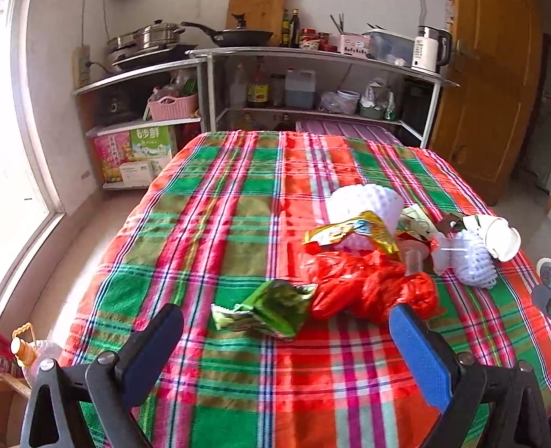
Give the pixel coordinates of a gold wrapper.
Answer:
[356,228]

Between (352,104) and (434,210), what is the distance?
1.062 metres

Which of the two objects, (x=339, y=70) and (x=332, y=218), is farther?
(x=339, y=70)

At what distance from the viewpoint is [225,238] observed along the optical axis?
25.2 centimetres

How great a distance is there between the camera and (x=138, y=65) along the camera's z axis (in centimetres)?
78.5

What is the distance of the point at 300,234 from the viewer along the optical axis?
0.259 meters

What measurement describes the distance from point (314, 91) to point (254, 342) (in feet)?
4.110

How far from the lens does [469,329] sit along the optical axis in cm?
16.3

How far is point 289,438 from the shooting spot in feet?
0.363

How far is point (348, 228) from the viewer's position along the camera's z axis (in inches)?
7.51

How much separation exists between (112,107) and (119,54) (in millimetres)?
287

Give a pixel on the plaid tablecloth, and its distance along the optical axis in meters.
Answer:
[249,214], 0.284 meters

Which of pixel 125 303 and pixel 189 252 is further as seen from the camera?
pixel 189 252

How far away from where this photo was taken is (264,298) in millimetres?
155

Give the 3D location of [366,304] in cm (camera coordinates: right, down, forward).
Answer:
(6.3, 5.5, 15.7)

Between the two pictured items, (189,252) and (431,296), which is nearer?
(431,296)

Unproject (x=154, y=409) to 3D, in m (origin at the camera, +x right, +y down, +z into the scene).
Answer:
(-0.084, 0.124, 0.117)

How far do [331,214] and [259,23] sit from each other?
125.1cm

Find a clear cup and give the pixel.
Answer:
(412, 256)

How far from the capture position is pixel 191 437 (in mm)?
107

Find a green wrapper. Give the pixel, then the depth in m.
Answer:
(267, 311), 0.145 m

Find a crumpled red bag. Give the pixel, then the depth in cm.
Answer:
[366,286], 15.9 cm
